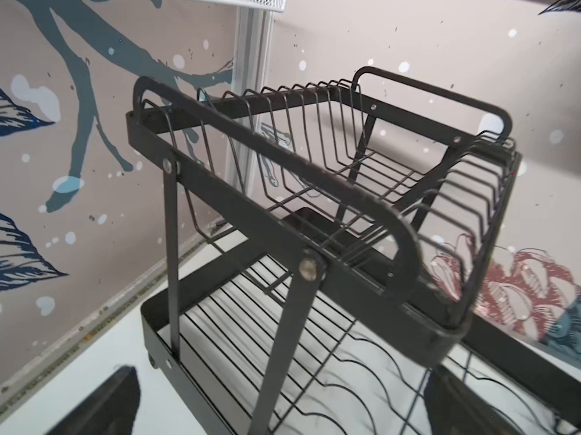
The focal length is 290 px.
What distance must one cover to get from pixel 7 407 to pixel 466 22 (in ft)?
2.148

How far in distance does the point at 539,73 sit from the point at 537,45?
0.029 m

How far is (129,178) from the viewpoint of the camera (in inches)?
14.09

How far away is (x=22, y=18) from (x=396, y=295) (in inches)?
12.27

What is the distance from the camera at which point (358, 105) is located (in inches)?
14.03

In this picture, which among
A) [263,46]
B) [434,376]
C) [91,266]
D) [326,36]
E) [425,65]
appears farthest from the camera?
[263,46]

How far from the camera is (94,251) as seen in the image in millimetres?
355

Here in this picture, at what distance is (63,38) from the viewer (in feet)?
0.793

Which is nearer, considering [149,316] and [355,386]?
[149,316]

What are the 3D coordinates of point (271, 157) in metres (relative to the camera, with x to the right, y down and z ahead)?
(-0.008, -0.023, 0.118)

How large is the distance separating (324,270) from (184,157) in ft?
0.303

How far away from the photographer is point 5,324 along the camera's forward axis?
0.955ft

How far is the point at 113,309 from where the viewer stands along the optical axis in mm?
402

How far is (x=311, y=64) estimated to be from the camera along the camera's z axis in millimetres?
449

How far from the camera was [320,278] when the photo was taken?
0.118m

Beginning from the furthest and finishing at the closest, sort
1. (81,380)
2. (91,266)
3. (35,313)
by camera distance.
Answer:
(91,266) > (35,313) > (81,380)

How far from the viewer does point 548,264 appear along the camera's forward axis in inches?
17.15

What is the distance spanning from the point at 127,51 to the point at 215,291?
0.892 feet

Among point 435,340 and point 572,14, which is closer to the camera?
point 435,340

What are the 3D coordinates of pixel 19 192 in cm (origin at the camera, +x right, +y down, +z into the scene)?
(-24.5, -2.1, 25.7)

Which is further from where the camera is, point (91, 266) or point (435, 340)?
point (91, 266)

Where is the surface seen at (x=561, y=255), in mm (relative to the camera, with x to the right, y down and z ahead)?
(372, 49, 425)
